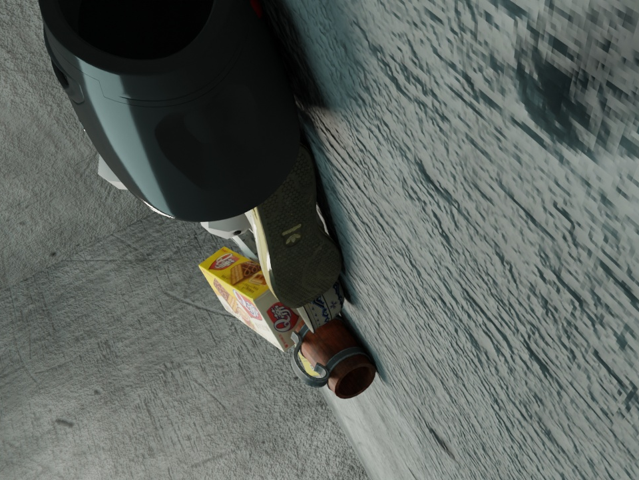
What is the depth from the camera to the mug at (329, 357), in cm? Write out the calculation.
Edge pixels: (292, 367), (376, 368)
Real size parallel to the image plane ≈ 11.9 cm
Size in the image = √((376 − 292)² + (368 − 367)²) = 84 px
Focal length ≈ 610 px
Depth = focal length × real size / size in the image = 610 × 11.9 / 84 = 86.4 cm
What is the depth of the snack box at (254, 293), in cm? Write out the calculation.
Edge pixels: (215, 251), (290, 349)
Real size parallel to the image plane ≈ 20.4 cm
Size in the image = √((290 − 215)² + (349 − 251)²) = 123 px
Depth = focal length × real size / size in the image = 610 × 20.4 / 123 = 101.2 cm
